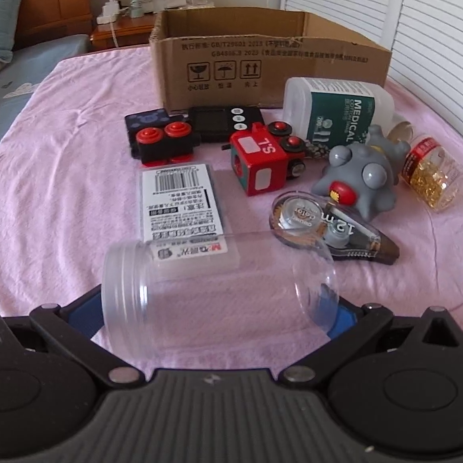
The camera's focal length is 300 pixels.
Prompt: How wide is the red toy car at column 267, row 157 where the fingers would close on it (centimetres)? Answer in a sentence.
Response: I'd put it at 5.3 cm.

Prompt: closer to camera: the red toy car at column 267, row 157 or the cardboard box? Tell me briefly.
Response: The red toy car.

